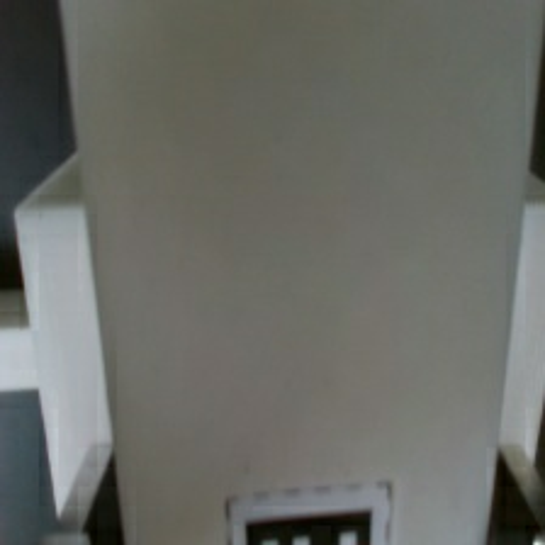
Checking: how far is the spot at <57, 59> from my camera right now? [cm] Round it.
20 cm

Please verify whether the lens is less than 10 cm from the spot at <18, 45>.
nope

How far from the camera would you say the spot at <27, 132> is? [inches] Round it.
8 in

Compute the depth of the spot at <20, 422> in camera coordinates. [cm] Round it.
24 cm

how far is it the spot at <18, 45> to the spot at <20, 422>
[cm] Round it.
13 cm

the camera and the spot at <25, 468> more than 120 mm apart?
yep

